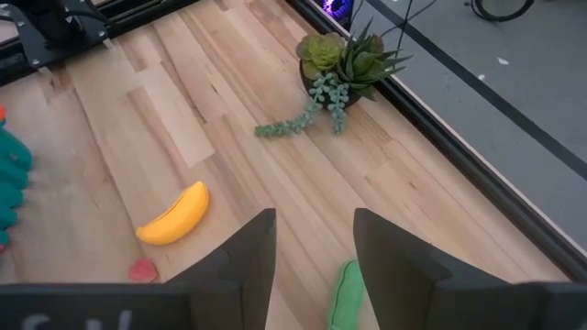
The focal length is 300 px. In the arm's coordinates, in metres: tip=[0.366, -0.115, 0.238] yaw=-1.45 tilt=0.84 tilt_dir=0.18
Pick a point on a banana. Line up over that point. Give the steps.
Banana: pixel (168, 228)
Going straight down, the gripper lands at: (315, 286)
Error right in the picture ≈ -0.165 m
Error up in the picture ≈ 0.057 m
Picture right, in the arm's axes = (cos(yaw), sin(yaw)) = (cos(-1.45), sin(-1.45)) = (0.121, -0.993)
Picture up, in the arm's axes = (-sin(yaw), cos(yaw)) = (0.993, 0.121)
Move = error right * picture right + error up * picture up = -0.165 * (0.121, -0.993) + 0.057 * (0.993, 0.121) = (0.037, 0.171) m
Goal = tip + move = (0.366, -0.115) + (0.037, 0.171) = (0.403, 0.056) m
Distance to move = sqrt(0.037^2 + 0.171^2) = 0.175 m
Lined up before moving (within 0.02 m)? 0.175 >= 0.02, so no
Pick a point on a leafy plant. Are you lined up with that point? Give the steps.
Leafy plant: pixel (318, 49)
Going straight down, the gripper lands at: (315, 286)
Error right in the picture ≈ 0.013 m
Error up in the picture ≈ 0.275 m
Picture right, in the arm's axes = (cos(yaw), sin(yaw)) = (cos(-1.45), sin(-1.45)) = (0.121, -0.993)
Picture up, in the arm's axes = (-sin(yaw), cos(yaw)) = (0.993, 0.121)
Move = error right * picture right + error up * picture up = 0.013 * (0.121, -0.993) + 0.275 * (0.993, 0.121) = (0.275, 0.020) m
Goal = tip + move = (0.366, -0.115) + (0.275, 0.020) = (0.641, -0.095) m
Distance to move = sqrt(0.275^2 + 0.020^2) = 0.276 m
Lined up (within 0.02 m)? 0.276 >= 0.02, so no
